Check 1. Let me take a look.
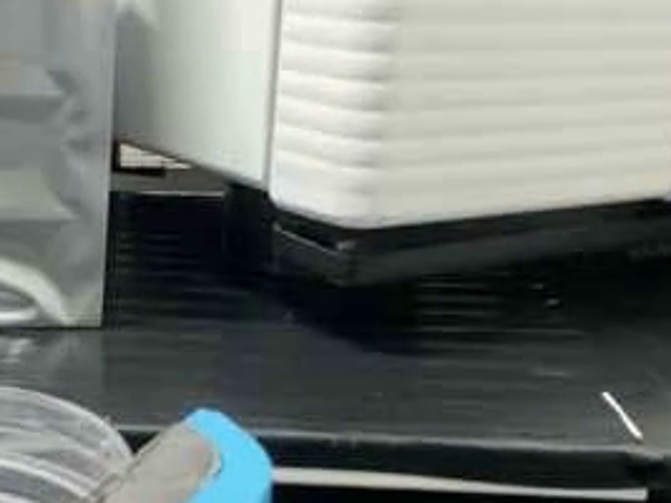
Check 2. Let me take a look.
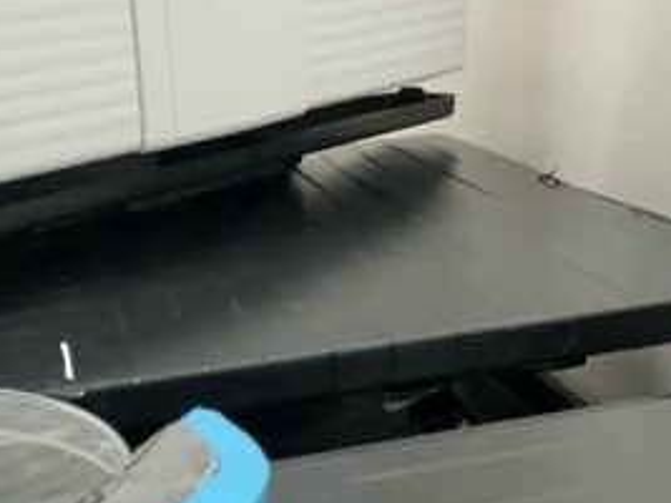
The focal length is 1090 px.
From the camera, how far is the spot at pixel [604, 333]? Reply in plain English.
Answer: About 12 inches from the camera.
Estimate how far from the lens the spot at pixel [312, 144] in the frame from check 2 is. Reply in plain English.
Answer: Roughly 18 inches.
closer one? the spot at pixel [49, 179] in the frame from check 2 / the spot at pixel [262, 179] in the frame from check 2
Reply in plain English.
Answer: The spot at pixel [49, 179] in the frame from check 2 is closest.
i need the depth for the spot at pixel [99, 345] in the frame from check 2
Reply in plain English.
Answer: About 12 inches from the camera.
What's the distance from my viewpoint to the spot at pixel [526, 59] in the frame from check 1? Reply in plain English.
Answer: Estimated at 13 inches.
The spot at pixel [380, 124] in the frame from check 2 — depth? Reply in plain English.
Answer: It's 20 inches away.
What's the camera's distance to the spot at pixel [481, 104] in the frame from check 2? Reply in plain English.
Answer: Approximately 22 inches.
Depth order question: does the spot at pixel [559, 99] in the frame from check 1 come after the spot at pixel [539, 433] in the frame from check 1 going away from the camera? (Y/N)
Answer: Y
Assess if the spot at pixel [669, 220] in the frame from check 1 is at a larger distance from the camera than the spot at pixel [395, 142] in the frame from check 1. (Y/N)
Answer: Y
